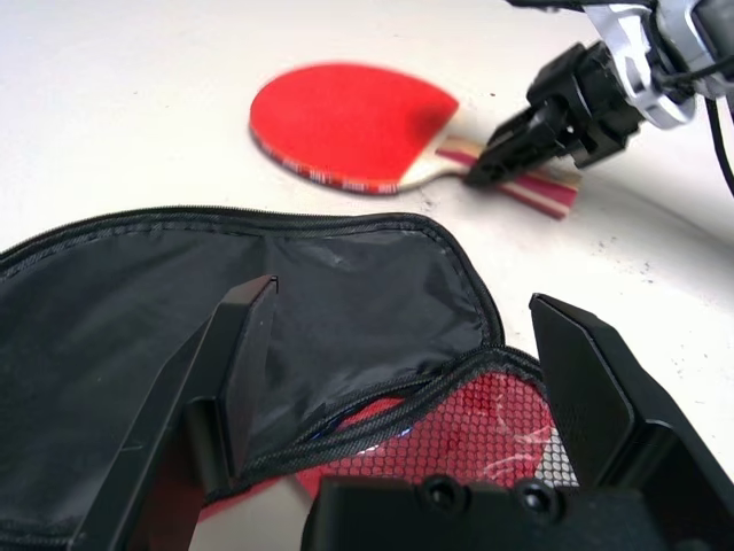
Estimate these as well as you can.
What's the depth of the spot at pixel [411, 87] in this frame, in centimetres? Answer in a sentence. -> The spot at pixel [411, 87] lies at roughly 41.5 centimeters from the camera.
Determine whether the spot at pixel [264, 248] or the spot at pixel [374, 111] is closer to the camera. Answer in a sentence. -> Between the spot at pixel [264, 248] and the spot at pixel [374, 111], the one closer to the camera is the spot at pixel [264, 248].
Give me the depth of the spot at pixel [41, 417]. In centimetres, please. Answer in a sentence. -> Relative to the camera, the spot at pixel [41, 417] sits at a depth of 20.4 centimeters.
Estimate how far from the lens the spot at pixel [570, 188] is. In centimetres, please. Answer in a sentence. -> From the look of it, the spot at pixel [570, 188] is 32.4 centimeters from the camera.
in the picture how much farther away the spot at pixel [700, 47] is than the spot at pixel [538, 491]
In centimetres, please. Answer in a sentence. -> Relative to the spot at pixel [538, 491], the spot at pixel [700, 47] is further back by 16.3 centimeters.
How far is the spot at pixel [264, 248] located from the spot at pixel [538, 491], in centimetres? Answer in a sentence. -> The vector from the spot at pixel [264, 248] to the spot at pixel [538, 491] has a length of 23.5 centimeters.
